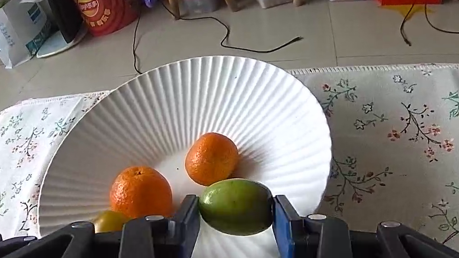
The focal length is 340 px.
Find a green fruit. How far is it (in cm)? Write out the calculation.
Pixel: (236, 206)
Endpoints: (235, 178), (235, 235)
Size in the image = 235 - 178 = 57 px
Real size: about 2.3 cm
Distance from the camera = focal length * real size / size in the image = 340 * 2.3 / 57 = 13.7 cm
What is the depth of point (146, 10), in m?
1.306
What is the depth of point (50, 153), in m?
0.304
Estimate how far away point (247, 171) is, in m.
0.224
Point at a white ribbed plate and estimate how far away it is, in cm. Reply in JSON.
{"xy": [151, 120], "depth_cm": 27.4}
